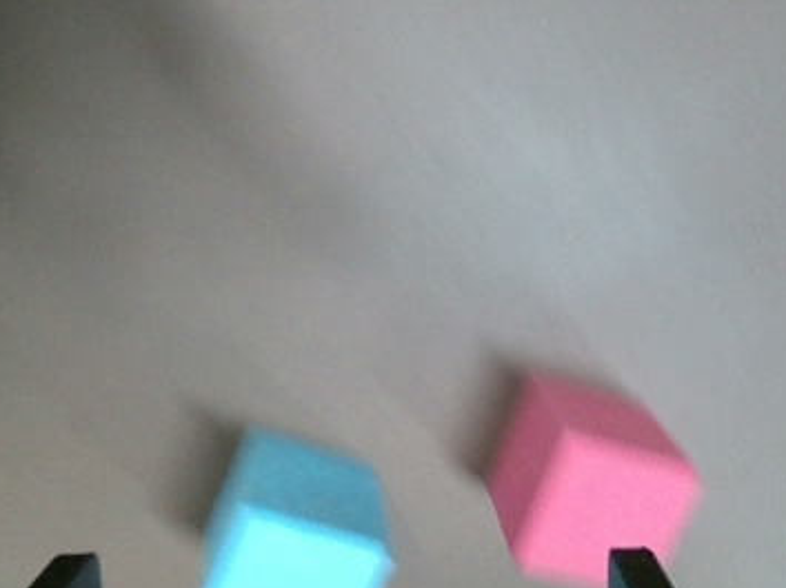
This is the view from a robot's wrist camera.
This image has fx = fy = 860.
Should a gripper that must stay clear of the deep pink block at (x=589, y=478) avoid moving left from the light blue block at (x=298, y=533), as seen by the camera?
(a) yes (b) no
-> b
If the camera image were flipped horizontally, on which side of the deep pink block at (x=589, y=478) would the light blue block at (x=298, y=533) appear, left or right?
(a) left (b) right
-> b
